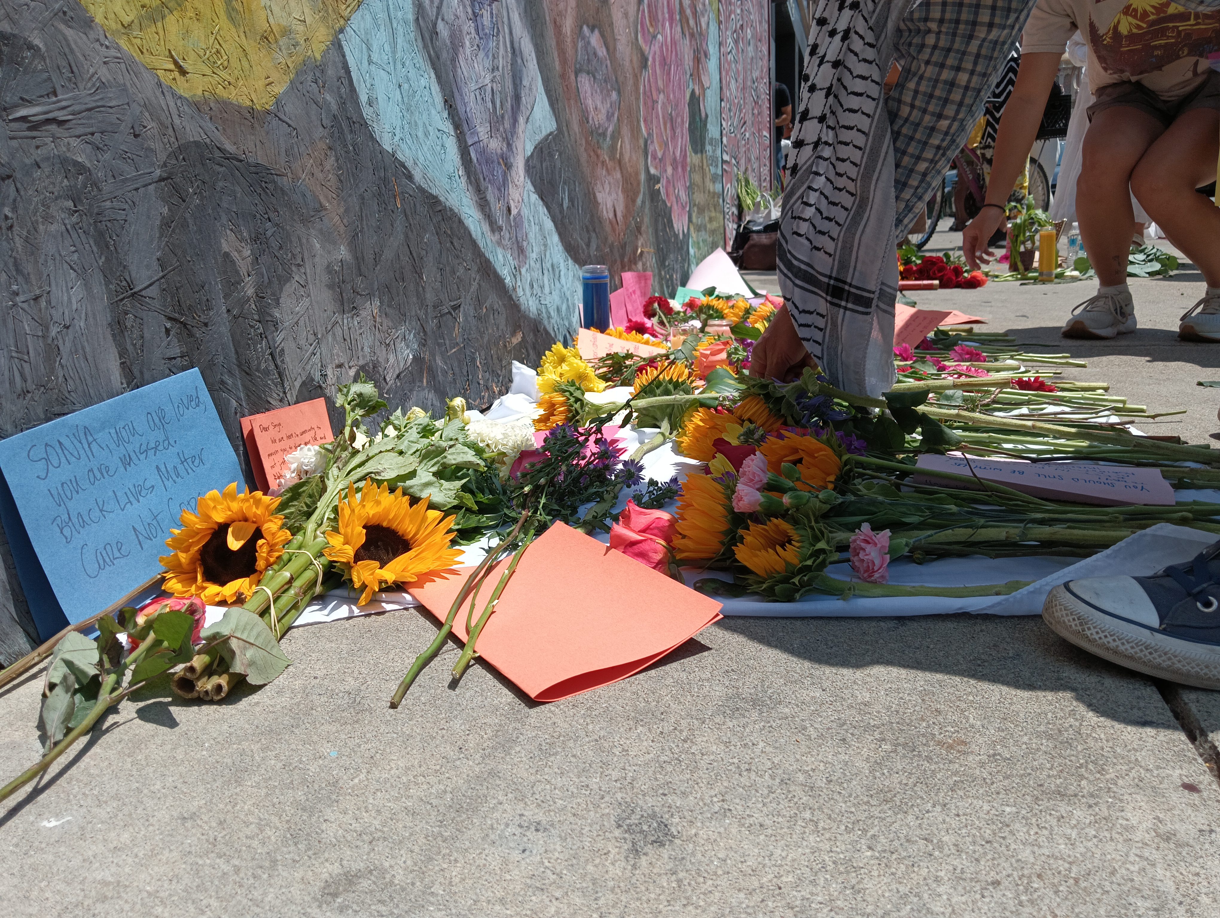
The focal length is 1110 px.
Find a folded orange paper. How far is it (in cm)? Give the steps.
Pixel: (573, 616)
Edge pixels: (410, 591), (720, 616)
Size in pixels = √((720 − 410)² + (616 − 591)²) = 311 px
True size ≈ 22.6 cm
Depth = focal length × true size / size in pixels = 1110 × 22.6 / 311 = 80.7 cm
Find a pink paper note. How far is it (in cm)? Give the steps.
Pixel: (1055, 480)
Edge pixels: (919, 466), (1172, 490)
Size in pixels = √((1172 − 919)² + (490 − 466)²) = 254 px
True size ≈ 21.0 cm
Depth = focal length × true size / size in pixels = 1110 × 21.0 / 254 = 91.8 cm
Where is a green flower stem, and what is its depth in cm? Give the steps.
Pixel: (911, 591)
Edge pixels: (814, 587), (1029, 584)
Size in pixels = √((1029 − 814)² + (587 − 584)²) = 215 px
True size ≈ 15.8 cm
Depth = focal length × true size / size in pixels = 1110 × 15.8 / 215 = 81.6 cm
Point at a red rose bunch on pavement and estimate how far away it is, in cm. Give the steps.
Pixel: (943, 273)
Edge pixels: (903, 267), (986, 282)
Size in pixels = √((986 − 903)² + (282 − 267)²) = 84 px
True size ≈ 19.4 cm
Depth = focal length × true size / size in pixels = 1110 × 19.4 / 84 = 256.4 cm
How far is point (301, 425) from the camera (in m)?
0.99
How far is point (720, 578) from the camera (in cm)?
87.0
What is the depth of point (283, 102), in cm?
97.4
